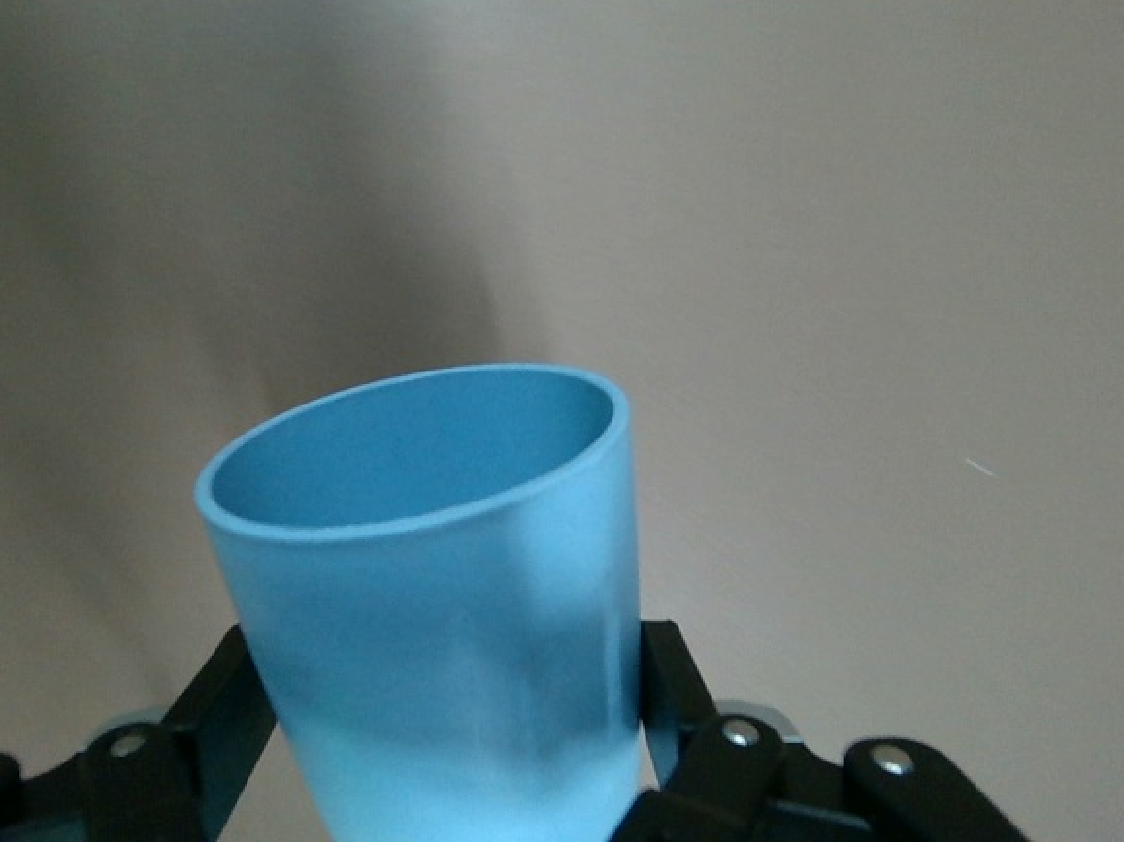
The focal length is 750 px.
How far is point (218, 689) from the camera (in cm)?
12.9
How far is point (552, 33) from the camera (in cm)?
22.9
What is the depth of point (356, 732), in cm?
12.1
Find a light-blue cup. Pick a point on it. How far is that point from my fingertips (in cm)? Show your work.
Where the fingertips would meet: at (458, 652), depth ≈ 16.4 cm
Light-blue cup: at (422, 532), depth ≈ 10.8 cm
Forward = object depth - fingertip depth = 10.8 - 16.4 = -5.6 cm
Right of the fingertips ≈ -0.2 cm
Down from the fingertips ≈ -3.8 cm
Total distance = √(forward² + right² + down²) = √((-5.6)² + (-0.2)² + (-3.8)²) = 6.8 cm
